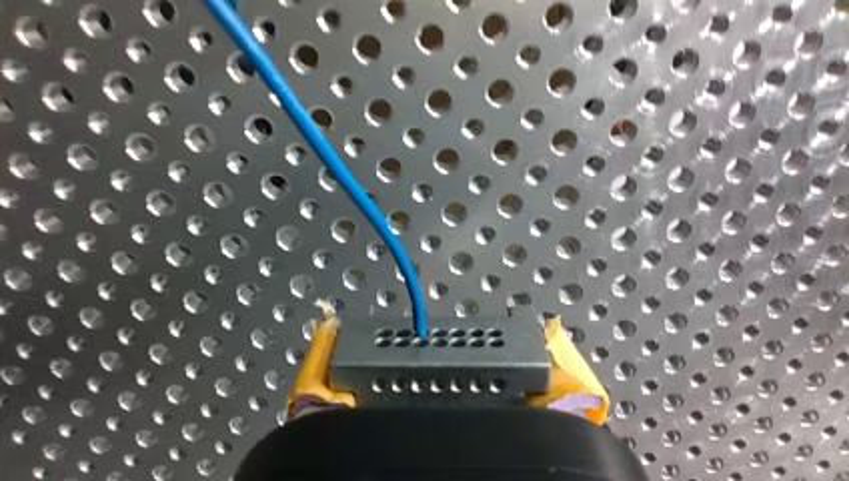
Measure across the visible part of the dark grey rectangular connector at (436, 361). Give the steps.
Physical size ≈ 4.0 cm
Opposite edges: (332, 365), (546, 357)
Size in the image = √((546 − 332)² + (365 − 357)²) = 214 px
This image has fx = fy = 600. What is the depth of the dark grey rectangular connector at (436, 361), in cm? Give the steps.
Depth = focal length × physical size / size in the image = 600 × 4.0 / 214 = 11.2 cm
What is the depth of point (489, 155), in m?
0.207
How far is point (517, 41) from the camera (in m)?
0.191
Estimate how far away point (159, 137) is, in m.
0.200
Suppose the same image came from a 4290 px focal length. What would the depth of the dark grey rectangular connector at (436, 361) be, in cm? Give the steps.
Depth = focal length × physical size / size in the image = 4290 × 4.0 / 214 = 80.2 cm
